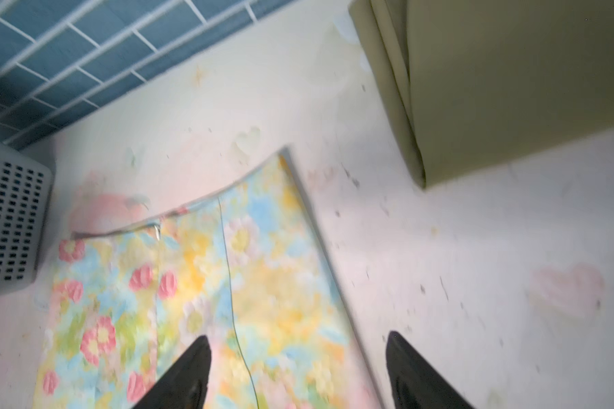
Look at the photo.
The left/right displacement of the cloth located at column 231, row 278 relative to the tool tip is 66 millimetres to the left.
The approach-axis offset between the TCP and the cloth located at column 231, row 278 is 134 millimetres.
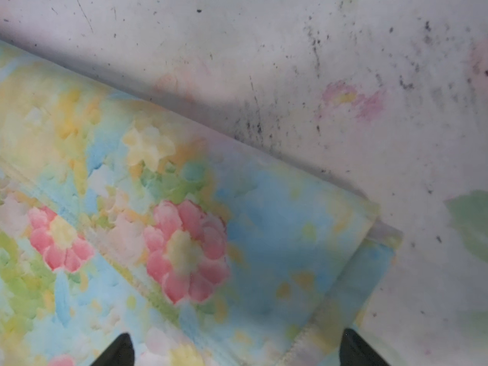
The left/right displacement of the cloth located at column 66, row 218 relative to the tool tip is 89 millimetres to the left.
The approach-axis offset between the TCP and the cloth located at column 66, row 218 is 60 millimetres.
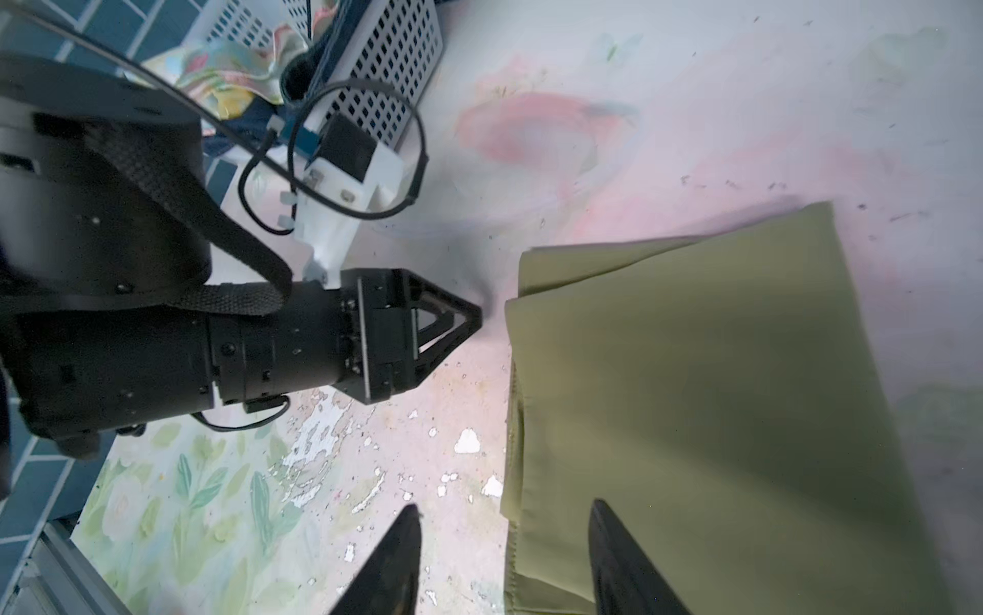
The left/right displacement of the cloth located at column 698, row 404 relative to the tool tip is 121 millimetres to the right.
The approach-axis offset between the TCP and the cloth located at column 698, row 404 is 102 millimetres.
